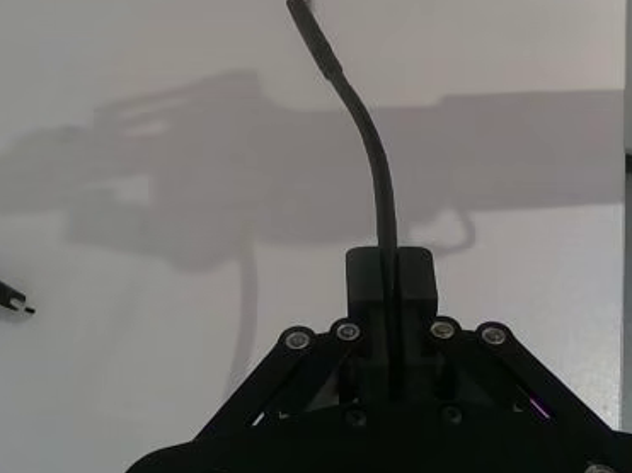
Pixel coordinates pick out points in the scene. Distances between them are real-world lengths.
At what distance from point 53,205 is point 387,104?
0.14 metres

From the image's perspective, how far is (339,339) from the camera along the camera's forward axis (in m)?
0.15

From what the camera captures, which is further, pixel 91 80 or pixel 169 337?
pixel 91 80

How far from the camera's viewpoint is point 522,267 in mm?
254

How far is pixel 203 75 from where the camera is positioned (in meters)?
0.30

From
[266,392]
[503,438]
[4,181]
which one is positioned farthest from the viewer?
[4,181]

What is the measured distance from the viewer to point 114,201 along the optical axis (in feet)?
0.86

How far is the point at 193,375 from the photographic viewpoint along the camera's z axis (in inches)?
8.91

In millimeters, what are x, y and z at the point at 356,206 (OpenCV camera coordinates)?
(17, -12, 267)

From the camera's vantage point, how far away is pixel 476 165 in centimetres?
27.9

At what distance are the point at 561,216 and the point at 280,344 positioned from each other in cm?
16.2

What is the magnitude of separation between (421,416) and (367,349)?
0.04 metres

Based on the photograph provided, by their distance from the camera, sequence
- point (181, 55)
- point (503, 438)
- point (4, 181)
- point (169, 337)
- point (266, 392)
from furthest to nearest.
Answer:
point (181, 55) > point (4, 181) > point (169, 337) > point (266, 392) > point (503, 438)

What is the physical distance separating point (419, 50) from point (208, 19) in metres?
0.10

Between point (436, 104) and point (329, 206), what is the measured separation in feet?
0.24

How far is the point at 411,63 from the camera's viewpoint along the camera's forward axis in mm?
310

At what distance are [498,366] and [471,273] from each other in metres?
0.11

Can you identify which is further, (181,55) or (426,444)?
(181,55)

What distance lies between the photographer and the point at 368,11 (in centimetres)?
33.0

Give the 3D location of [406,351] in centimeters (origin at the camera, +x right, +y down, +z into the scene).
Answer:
(2.1, 2.6, 15.3)

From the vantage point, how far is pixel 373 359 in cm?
15.1

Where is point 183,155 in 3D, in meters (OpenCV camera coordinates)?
(-0.054, -0.033, 0.277)
